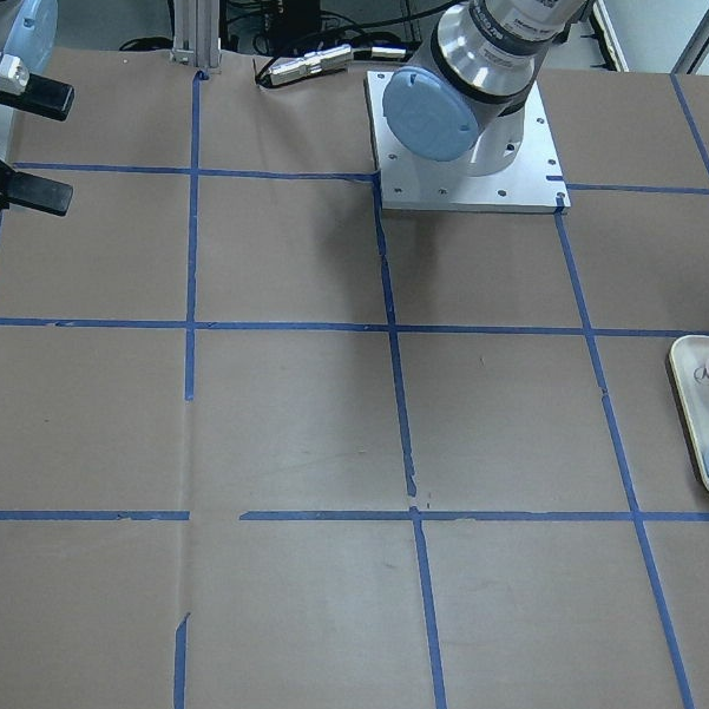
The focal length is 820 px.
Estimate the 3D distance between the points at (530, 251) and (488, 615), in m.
0.477
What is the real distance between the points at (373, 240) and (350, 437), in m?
0.285
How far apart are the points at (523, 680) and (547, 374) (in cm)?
35.2
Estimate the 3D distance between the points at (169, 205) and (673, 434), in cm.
65.8
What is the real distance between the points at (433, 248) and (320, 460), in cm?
33.8
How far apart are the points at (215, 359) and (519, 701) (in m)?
0.474
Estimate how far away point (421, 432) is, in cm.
91.1
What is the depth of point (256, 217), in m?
1.053
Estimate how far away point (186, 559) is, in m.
0.828
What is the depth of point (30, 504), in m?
0.851
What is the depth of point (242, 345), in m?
0.952
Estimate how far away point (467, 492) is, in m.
0.879
